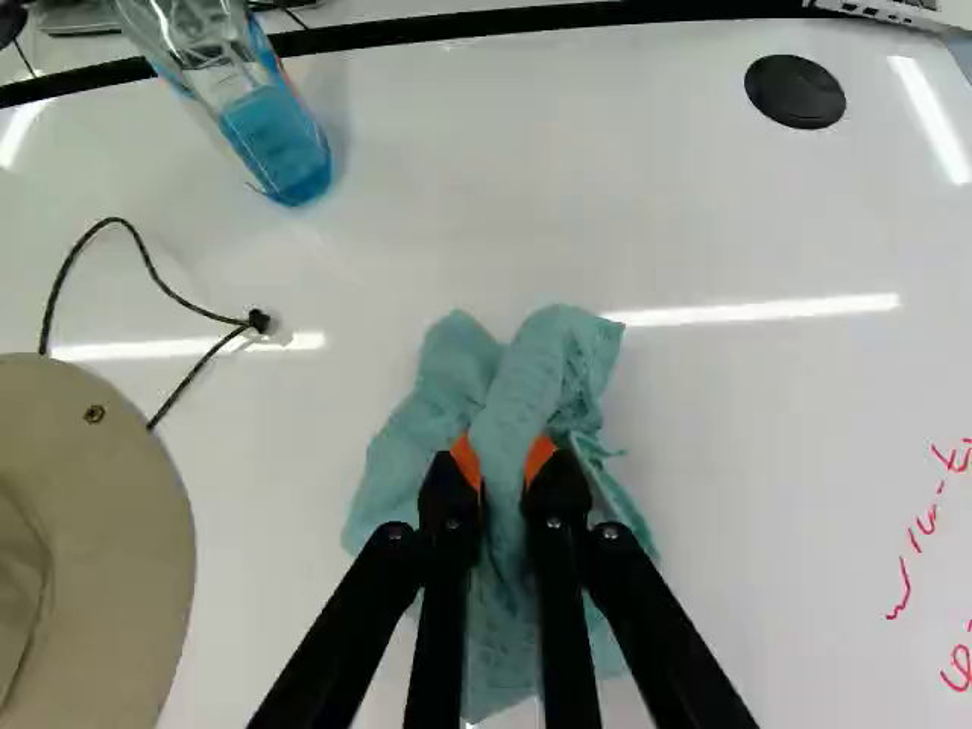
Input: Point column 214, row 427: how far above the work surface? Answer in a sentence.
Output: Its height is 0 millimetres.
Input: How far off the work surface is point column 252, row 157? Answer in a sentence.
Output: It's 48 millimetres up.
